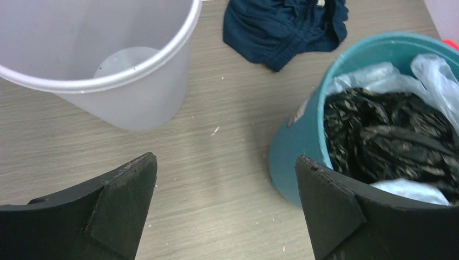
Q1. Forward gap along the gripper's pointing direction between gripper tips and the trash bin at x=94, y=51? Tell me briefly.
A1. About 33.3 cm along the axis.

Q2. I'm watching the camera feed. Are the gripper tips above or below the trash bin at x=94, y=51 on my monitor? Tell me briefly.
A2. In the camera image, the gripper tips are below the trash bin at x=94, y=51.

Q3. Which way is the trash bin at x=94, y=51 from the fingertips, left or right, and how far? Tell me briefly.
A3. 26.3 cm left.

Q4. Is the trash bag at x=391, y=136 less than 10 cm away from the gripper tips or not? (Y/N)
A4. N

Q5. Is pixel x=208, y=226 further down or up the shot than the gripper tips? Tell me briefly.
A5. In the shot, pixel x=208, y=226 appears further down.

